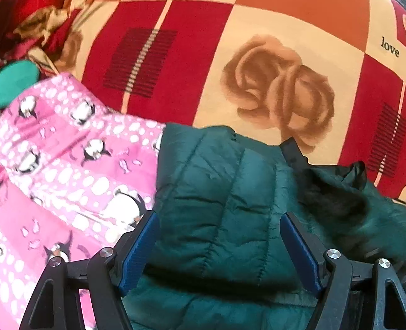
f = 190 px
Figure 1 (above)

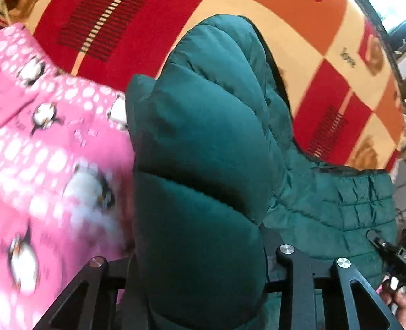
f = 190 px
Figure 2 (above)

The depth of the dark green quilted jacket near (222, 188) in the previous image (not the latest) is 18.4 centimetres.
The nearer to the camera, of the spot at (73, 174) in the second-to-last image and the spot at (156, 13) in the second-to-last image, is the spot at (73, 174) in the second-to-last image.
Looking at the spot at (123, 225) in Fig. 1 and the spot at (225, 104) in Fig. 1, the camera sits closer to the spot at (123, 225) in Fig. 1.
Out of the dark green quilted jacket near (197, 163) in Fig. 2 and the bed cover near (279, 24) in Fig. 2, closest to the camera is the dark green quilted jacket.
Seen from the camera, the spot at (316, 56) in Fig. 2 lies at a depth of 30.3 centimetres.
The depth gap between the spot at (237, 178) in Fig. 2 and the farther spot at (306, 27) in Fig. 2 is 20.3 centimetres.
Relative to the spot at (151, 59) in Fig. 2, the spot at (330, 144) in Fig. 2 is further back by 14.5 centimetres.
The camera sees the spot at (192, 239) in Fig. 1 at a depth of 14.5 centimetres.
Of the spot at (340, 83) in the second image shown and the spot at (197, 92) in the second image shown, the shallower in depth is the spot at (197, 92) in the second image shown.
